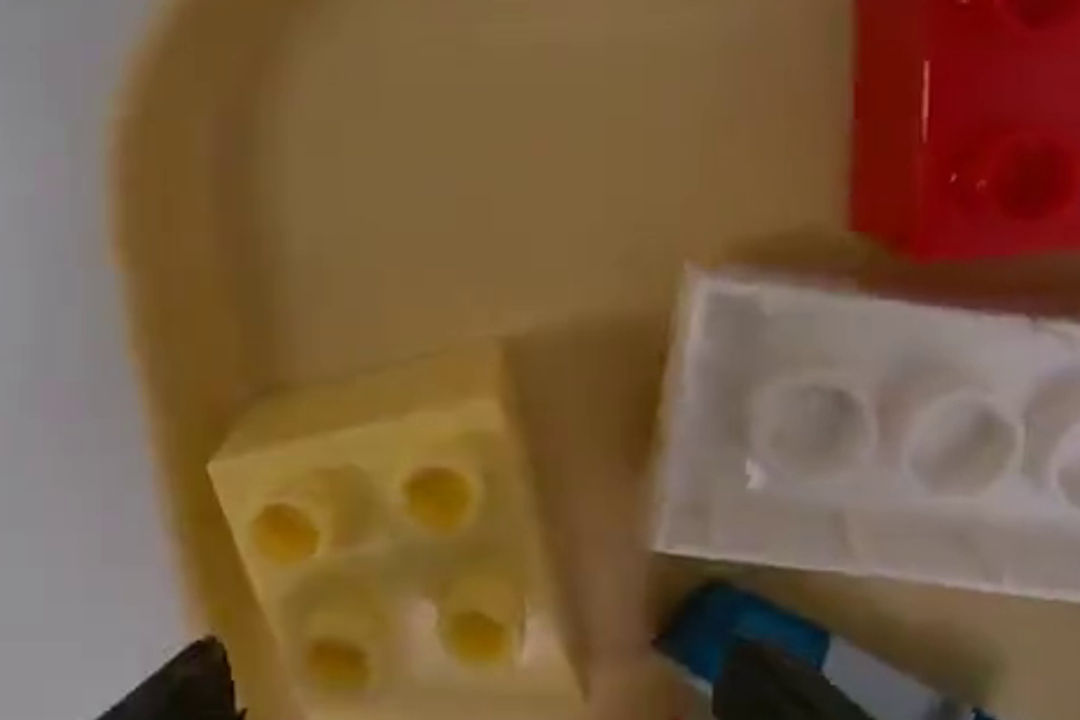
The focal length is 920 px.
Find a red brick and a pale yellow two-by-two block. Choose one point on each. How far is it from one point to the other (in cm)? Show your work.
Red brick: at (1018, 78), depth ~ 8.4 cm
Pale yellow two-by-two block: at (405, 555), depth ~ 10.0 cm
Offset across the image ~ 7.5 cm
Depth offset = 10.0 - 8.4 = 1.6 cm
Straight-line distance = sqrt(offset across the image**2 + depth offset**2) = sqrt(7.5**2 + 1.6**2) = 7.7 cm
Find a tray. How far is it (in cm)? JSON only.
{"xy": [529, 87], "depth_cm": 10.3}
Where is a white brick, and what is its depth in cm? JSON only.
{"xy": [947, 442], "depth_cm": 10.1}
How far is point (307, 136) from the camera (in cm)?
10.5
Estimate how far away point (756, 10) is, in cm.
9.9
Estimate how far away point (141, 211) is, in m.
0.106
